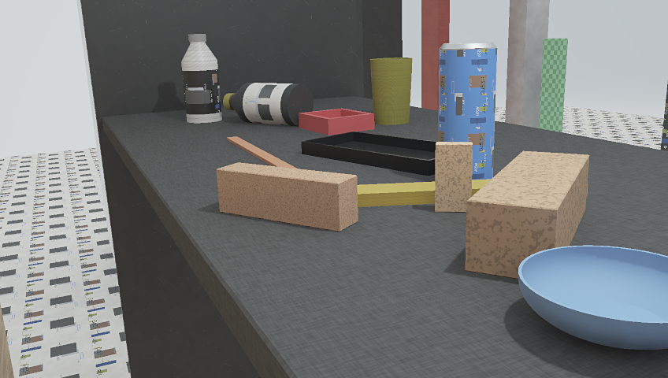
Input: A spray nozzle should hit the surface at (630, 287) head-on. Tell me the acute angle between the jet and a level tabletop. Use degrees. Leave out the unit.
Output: 57
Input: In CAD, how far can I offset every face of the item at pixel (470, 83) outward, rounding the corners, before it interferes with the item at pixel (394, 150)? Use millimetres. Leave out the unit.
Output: 17
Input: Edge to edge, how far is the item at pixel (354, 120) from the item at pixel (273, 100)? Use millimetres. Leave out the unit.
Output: 7
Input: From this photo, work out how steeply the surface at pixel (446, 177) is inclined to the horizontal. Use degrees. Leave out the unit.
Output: 90
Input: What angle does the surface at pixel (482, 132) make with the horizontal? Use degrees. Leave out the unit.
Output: 90
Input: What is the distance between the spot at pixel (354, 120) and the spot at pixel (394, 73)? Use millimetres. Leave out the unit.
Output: 106
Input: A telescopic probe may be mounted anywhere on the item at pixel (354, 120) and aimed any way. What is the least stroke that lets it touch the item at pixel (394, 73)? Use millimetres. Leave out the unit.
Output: 33
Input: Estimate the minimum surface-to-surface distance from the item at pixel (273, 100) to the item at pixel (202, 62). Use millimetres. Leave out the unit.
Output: 20
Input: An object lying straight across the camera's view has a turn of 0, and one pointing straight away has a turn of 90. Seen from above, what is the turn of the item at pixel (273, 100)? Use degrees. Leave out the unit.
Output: 35
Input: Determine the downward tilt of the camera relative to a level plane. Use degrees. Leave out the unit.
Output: 15
